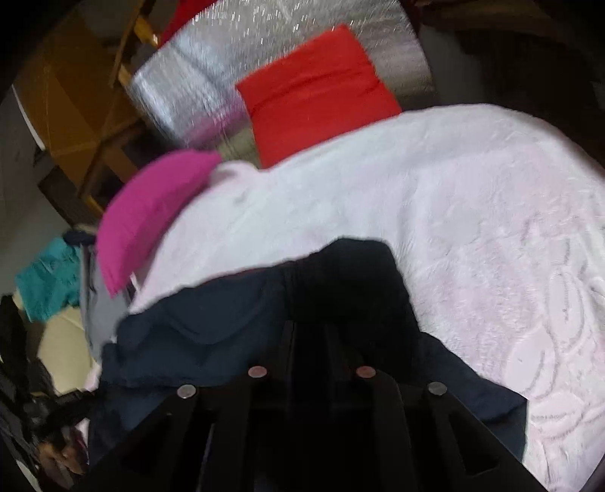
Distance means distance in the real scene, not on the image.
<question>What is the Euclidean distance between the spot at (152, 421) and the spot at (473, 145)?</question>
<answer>roughly 39.2cm</answer>
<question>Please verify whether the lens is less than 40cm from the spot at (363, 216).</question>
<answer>yes</answer>
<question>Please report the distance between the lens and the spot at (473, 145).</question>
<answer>roughly 22.5cm</answer>
